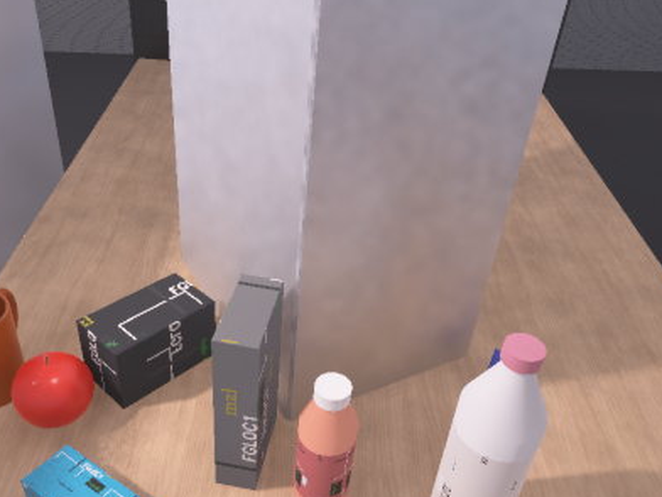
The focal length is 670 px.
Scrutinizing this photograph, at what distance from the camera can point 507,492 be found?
52.0 centimetres

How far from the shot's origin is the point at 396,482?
0.62 meters

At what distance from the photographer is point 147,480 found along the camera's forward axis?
602 mm

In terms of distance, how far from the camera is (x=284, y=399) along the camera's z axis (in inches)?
26.14

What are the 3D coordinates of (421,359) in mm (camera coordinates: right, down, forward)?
(100, 122, 732)

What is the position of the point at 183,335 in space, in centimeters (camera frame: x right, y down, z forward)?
(-15.2, 9.0, 68.7)

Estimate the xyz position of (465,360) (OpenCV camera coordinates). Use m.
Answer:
(0.156, 0.131, 0.770)

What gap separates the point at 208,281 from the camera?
803mm

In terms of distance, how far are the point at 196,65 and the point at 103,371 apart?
1.041 ft

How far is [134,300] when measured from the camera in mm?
692

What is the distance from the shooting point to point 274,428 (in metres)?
0.66

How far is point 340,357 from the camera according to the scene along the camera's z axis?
0.66 metres

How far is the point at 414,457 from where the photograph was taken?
0.65 m

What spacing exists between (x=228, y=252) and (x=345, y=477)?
0.27 m
